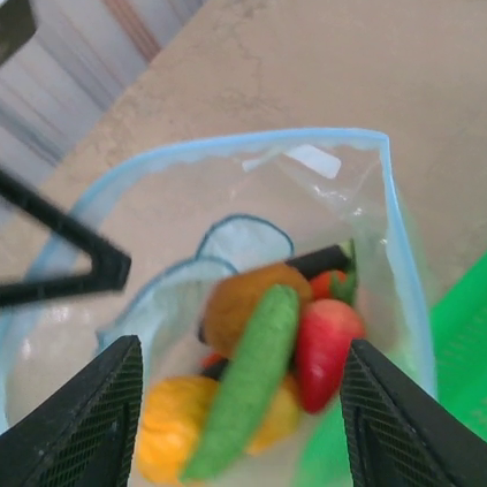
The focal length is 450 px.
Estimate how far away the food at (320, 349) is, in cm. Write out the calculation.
True size ≈ 6.6 cm
Edge pixels: (300, 391), (344, 303)
Size in the image = √((344 - 300)² + (391 - 303)²) = 98 px
Depth = focal length × true size / size in the image = 450 × 6.6 / 98 = 30.3 cm
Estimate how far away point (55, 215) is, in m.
0.167
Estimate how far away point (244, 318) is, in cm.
33.2
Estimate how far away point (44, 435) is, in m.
0.064
